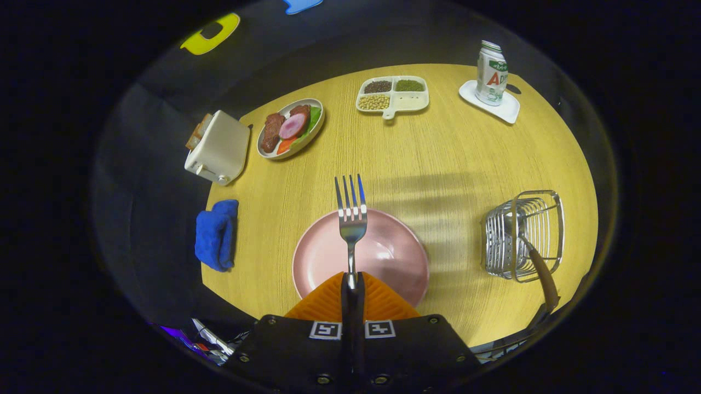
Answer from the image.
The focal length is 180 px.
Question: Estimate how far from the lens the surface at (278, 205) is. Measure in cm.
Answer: The camera is 32.2cm from the surface at (278, 205).

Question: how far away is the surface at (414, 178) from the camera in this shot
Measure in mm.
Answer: Approximately 256mm.

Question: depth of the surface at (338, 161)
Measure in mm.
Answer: Around 310mm.

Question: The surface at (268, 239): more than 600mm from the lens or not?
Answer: No.

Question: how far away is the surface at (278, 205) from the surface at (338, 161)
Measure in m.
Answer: Close to 0.148m.

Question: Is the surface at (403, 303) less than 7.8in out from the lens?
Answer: Yes.

